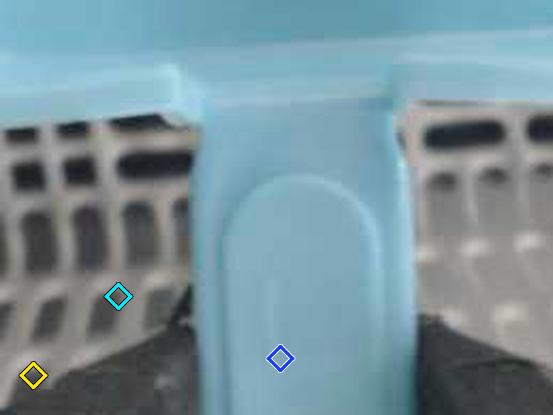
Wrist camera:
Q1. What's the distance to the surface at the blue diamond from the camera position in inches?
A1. approx. 5.8 inches

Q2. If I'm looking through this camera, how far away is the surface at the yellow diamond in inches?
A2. approx. 13.3 inches

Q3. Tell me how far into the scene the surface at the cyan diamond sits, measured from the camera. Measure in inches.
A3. approx. 14.7 inches

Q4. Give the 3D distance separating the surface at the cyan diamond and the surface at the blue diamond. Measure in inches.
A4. approx. 9.1 inches

